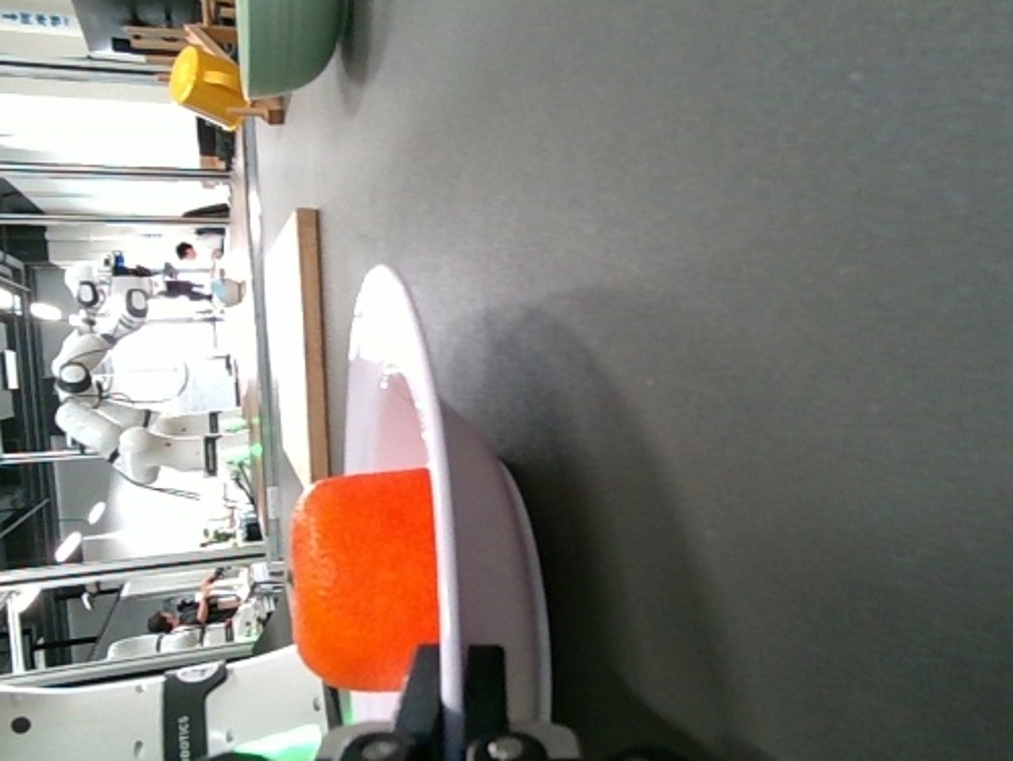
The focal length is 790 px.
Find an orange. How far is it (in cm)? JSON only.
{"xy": [361, 525], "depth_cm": 20.5}
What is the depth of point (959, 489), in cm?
8.9
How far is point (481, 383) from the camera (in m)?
0.252
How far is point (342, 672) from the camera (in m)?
0.210
